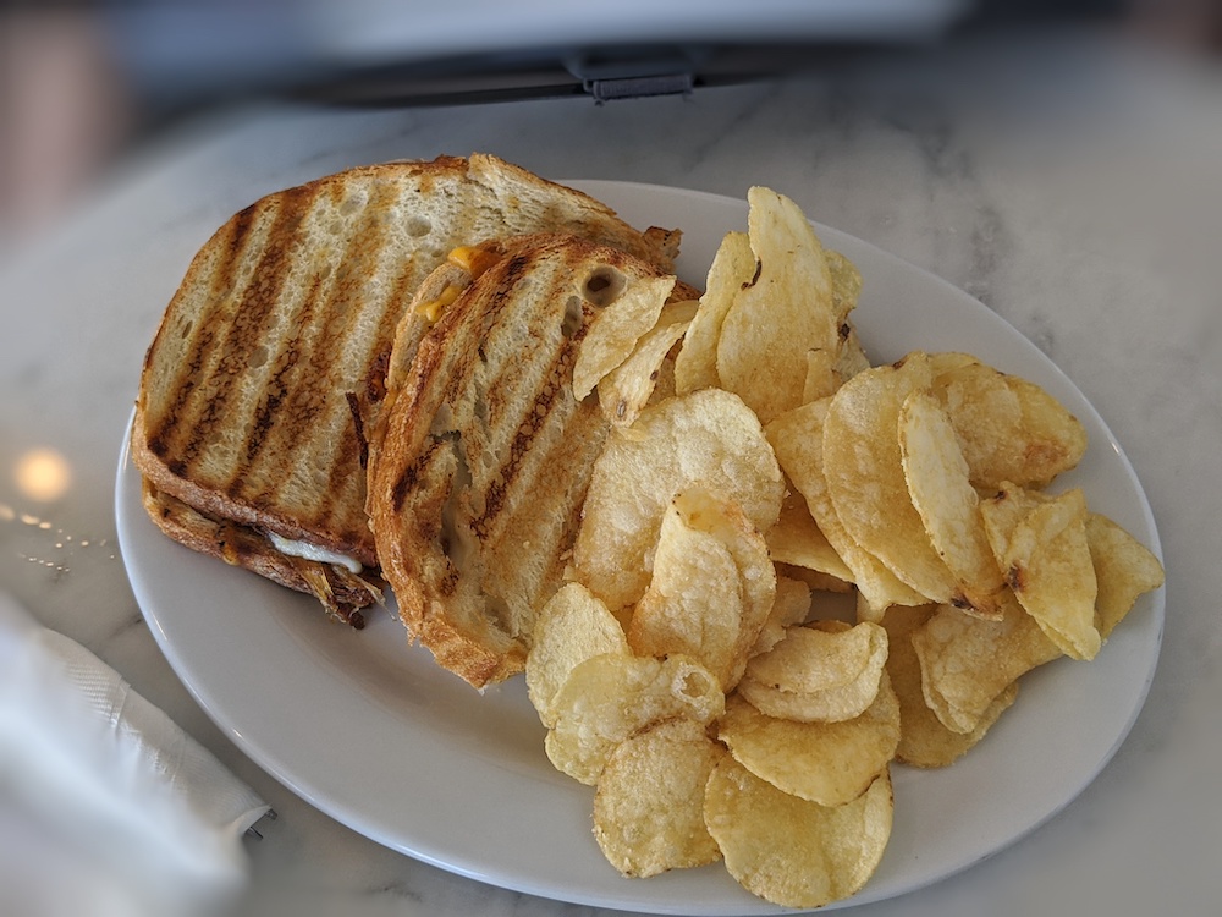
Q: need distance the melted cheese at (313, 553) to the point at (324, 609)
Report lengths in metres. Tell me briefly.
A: 0.014 metres or so.
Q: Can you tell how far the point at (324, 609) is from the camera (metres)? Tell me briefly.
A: The depth is 0.427 metres.
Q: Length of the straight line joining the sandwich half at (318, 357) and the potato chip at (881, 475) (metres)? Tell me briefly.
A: Best guess: 0.153 metres.
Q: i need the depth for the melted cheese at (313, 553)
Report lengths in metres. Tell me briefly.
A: It's about 0.427 metres away.
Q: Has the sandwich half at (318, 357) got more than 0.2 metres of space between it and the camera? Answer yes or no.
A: yes
